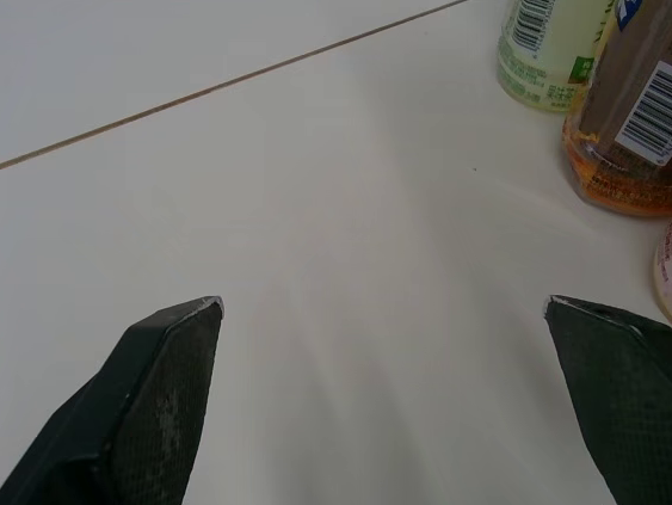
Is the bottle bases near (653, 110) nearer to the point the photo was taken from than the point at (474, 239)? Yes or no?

Yes.

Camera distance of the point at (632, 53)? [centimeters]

14.2

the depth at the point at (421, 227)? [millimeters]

193

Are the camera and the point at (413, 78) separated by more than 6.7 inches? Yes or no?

Yes.

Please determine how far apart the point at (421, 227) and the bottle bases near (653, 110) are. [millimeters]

87

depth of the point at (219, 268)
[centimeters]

19.1

